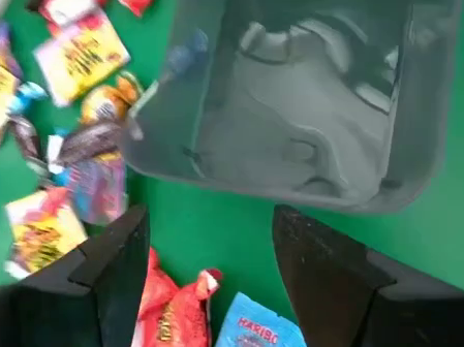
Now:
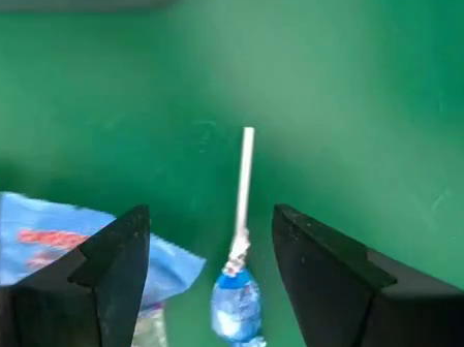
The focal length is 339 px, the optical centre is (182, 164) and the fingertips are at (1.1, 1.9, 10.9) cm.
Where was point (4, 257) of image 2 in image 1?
[226, 330]
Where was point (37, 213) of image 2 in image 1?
[254, 311]
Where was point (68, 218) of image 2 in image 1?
[270, 319]
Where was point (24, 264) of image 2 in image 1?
[236, 339]
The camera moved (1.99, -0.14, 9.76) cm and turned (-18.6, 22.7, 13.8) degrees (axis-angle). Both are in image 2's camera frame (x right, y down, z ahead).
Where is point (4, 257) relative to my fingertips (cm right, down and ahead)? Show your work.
Match in image 1: (226, 330)
Lens distortion: small
Corrected for the turn = (226, 330) rotated by (18.6, -22.7, -13.8) degrees = (115, 211)
Parallax in x = 115 - 4 = 111 px
Pixels from centre = 115 - 182 = -67 px
Depth = (focal length * move right - pixels from centre * move ahead) / parallax = (339 * 1.99 - (-67) * 9.76) / 111 = (674.61 - (-653.92)) / 111 = 1328.53 / 111 = 12.0 cm
Right of the camera = (x - centre x) * depth / focal length = (4 - 182) * 12.0 / 339 = -6.3 cm
Down from the camera = (y - centre y) * depth / focal length = (257 - 164) * 12.0 / 339 = 3.3 cm
From the fingertips = (right, down, depth) - fingertips = (-6.3, 3.3, 12.0) - (1.1, 1.9, 10.9) = (-7.4, 1.4, 1.1) cm
Between the fingers? no
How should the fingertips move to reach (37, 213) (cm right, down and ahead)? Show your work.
Match in image 1: (254, 311)
Lens distortion: small
Corrected for the turn = (254, 311) rotated by (18.6, -22.7, -13.8) degrees = (135, 188)
Parallax in x = 135 - 37 = 98 px
Pixels from centre = 135 - 182 = -47 px
Depth = (focal length * move right - pixels from centre * move ahead) / parallax = (339 * 1.99 - (-47) * 9.76) / 98 = (674.61 - (-458.72)) / 98 = 1133.33 / 98 = 11.6 cm
Right of the camera = (x - centre x) * depth / focal length = (37 - 182) * 11.6 / 339 = -5.0 cm
Down from the camera = (y - centre y) * depth / focal length = (213 - 164) * 11.6 / 339 = 1.7 cm
From the fingertips = (right, down, depth) - fingertips = (-5.0, 1.7, 11.6) - (1.1, 1.9, 10.9) = (-6.1, -0.2, 0.7) cm
Between the fingers? no
